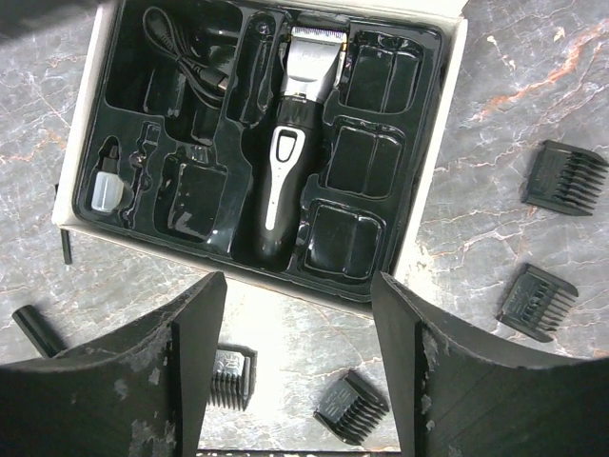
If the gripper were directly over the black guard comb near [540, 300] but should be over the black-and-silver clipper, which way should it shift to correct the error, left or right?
left

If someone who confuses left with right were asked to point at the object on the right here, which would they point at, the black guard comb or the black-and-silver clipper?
the black-and-silver clipper

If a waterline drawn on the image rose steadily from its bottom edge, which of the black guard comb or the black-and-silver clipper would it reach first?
the black guard comb

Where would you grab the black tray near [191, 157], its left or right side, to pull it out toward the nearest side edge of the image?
left

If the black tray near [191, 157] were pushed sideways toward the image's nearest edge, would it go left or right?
left

